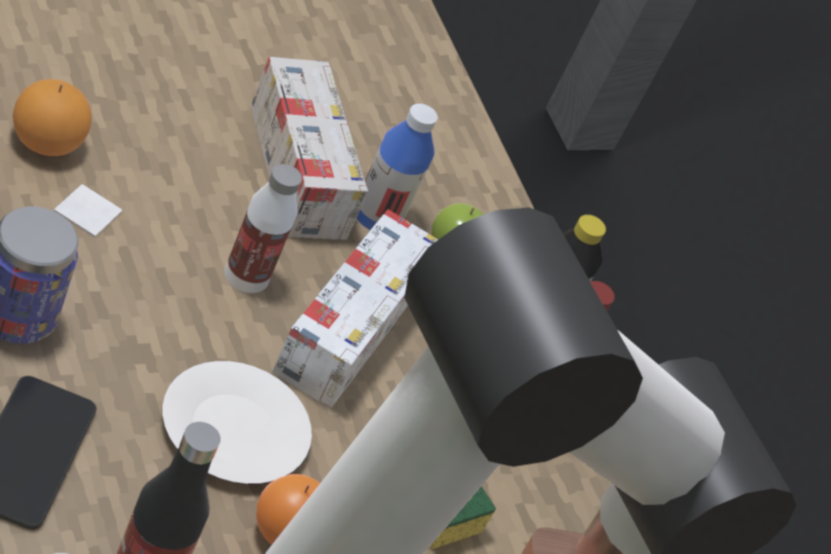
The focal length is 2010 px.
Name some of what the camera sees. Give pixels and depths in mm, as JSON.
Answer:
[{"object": "jar", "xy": [34, 272], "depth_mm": 1841}, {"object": "bottle", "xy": [399, 166], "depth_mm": 2112}]

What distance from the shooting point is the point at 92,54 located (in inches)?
87.49

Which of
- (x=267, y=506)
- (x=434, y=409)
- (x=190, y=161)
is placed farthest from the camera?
(x=190, y=161)

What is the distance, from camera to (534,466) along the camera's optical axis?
202.6 cm

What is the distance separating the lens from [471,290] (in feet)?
3.827

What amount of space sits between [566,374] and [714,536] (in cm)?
28.1

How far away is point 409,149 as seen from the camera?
210.2 cm

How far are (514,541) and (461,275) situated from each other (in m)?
0.822

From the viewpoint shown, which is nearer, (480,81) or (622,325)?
(622,325)

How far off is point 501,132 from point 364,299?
1700mm

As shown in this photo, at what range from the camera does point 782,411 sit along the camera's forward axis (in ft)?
11.192

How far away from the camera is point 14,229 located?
6.075 feet

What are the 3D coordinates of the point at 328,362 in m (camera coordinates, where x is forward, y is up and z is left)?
(1.951, -0.083, 0.084)

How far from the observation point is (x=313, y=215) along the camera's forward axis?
6.935ft

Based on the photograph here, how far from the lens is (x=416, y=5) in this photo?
2.478 meters

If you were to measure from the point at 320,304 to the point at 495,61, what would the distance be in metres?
1.890

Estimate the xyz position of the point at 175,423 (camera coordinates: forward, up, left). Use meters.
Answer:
(1.894, -0.138, 0.226)

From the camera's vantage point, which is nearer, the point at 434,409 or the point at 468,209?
the point at 434,409
